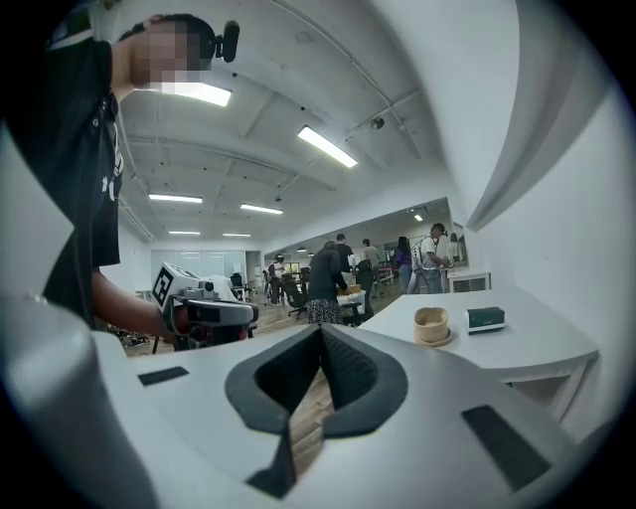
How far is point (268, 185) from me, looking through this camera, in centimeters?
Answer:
418
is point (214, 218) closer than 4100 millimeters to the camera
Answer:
No
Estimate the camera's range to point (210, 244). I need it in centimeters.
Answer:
531
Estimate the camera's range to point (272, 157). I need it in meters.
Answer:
2.86
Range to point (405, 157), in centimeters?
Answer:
281
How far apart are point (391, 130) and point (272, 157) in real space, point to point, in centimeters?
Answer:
242
